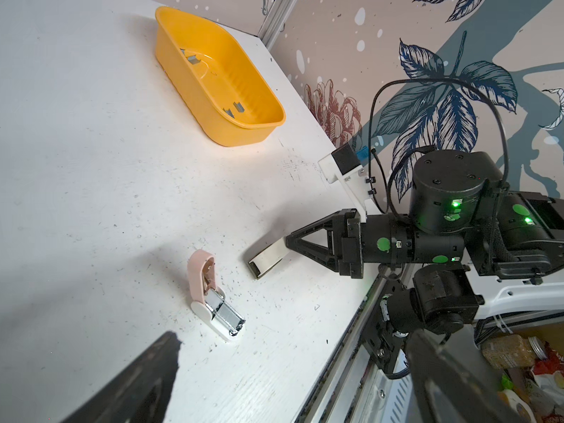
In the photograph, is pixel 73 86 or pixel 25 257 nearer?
pixel 25 257

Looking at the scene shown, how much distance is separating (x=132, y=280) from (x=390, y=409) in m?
0.382

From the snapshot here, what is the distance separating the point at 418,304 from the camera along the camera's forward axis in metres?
0.376

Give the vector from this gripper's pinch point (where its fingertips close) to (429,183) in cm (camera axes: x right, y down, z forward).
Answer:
(12.7, -7.2, 10.9)

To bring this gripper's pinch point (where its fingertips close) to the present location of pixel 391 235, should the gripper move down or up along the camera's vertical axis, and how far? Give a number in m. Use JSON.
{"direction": "up", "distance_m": 0.024}

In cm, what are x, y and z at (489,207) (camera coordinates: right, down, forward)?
(18.7, -0.3, 20.6)

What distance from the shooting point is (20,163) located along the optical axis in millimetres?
240

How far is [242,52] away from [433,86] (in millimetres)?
437

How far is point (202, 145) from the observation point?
386 mm

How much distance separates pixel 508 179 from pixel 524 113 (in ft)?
0.421

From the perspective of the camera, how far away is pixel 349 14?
602mm

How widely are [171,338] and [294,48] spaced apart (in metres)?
0.828

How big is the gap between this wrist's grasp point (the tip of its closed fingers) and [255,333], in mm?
217

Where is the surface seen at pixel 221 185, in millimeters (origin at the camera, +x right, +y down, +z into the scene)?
(-92, -37, 368)

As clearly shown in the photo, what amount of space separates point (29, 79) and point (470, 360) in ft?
2.932

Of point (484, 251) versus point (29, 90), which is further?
point (29, 90)

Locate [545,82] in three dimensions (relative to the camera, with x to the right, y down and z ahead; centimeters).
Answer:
(50.0, -22.8, 42.2)

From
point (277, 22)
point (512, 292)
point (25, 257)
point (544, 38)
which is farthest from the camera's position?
point (277, 22)

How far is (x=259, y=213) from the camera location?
38.7cm

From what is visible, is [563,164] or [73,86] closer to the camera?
[73,86]

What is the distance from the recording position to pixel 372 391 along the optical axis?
1.126 feet

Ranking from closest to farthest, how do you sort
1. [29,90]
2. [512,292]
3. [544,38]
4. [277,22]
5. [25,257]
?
1. [25,257]
2. [29,90]
3. [512,292]
4. [544,38]
5. [277,22]

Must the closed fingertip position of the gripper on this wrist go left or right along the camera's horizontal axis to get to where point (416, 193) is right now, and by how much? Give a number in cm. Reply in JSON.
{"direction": "right", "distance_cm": 12.5}

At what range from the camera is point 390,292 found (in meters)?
0.462

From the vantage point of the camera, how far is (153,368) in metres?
0.081

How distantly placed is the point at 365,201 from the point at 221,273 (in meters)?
0.198

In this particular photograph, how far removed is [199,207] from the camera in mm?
329
